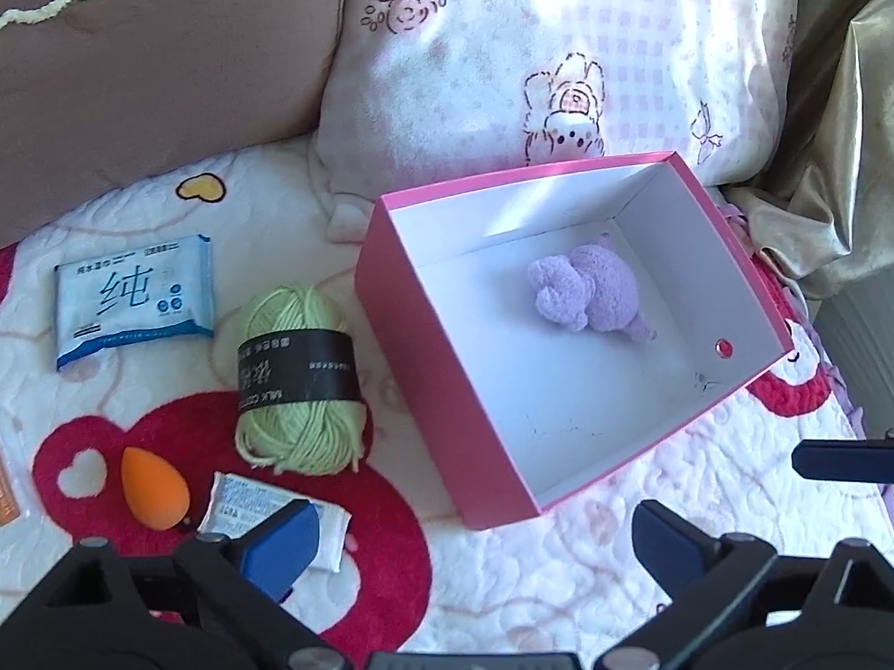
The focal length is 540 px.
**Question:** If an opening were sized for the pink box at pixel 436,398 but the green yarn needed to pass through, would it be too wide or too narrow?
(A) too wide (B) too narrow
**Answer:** (A)

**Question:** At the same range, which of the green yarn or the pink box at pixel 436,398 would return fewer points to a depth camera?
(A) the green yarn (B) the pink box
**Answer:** (A)

